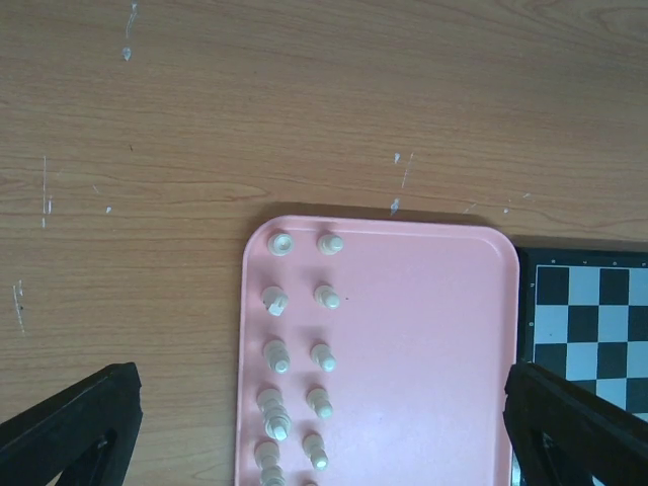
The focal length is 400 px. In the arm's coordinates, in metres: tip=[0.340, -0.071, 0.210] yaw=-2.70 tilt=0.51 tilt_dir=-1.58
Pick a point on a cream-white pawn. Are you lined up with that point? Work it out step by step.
Cream-white pawn: pixel (314, 442)
Going straight down, the gripper lands at: (260, 298)
Offset right in the image ≈ 0.040 m
Offset up in the image ≈ -0.110 m
Image right, in the arm's axes = (cos(yaw), sin(yaw)) = (cos(-2.70), sin(-2.70)) = (-0.904, -0.427)
Image up, in the arm's axes = (-sin(yaw), cos(yaw)) = (0.427, -0.904)
Move = offset right × image right + offset up × image up = 0.040 × (-0.904, -0.427) + (-0.110) × (0.427, -0.904) = (-0.083, 0.082) m
New position = tip + move = (0.340, -0.071) + (-0.083, 0.082) = (0.257, 0.011) m
Distance to move = √((-0.083)² + 0.082²) = 0.117 m
Lined up (within 0.02 m)? 0.117 ≥ 0.02, so no
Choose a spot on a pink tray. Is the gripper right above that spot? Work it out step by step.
Pink tray: pixel (419, 334)
Going straight down, the gripper lands at: (260, 298)
Offset right in the image ≈ 0.126 m
Offset up in the image ≈ -0.033 m
Image right, in the arm's axes = (cos(yaw), sin(yaw)) = (cos(-2.70), sin(-2.70)) = (-0.904, -0.427)
Image up, in the arm's axes = (-sin(yaw), cos(yaw)) = (0.427, -0.904)
Move = offset right × image right + offset up × image up = 0.126 × (-0.904, -0.427) + (-0.033) × (0.427, -0.904) = (-0.128, -0.024) m
New position = tip + move = (0.340, -0.071) + (-0.128, -0.024) = (0.212, -0.095) m
Distance to move = √((-0.128)² + (-0.024)²) = 0.130 m
Lined up (within 0.02 m)? 0.130 ≥ 0.02, so no
